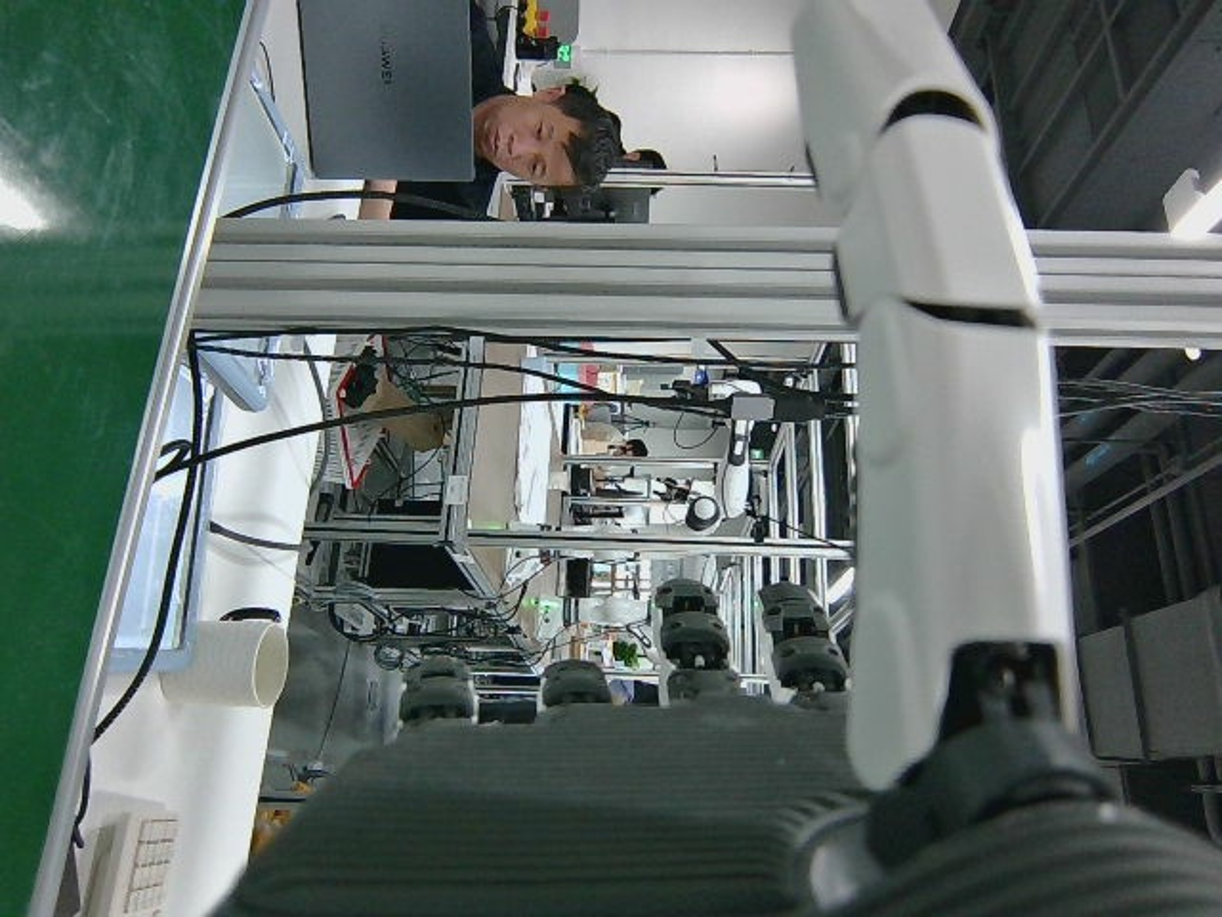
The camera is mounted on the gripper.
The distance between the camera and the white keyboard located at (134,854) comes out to 78 centimetres.
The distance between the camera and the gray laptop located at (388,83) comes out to 117 centimetres.
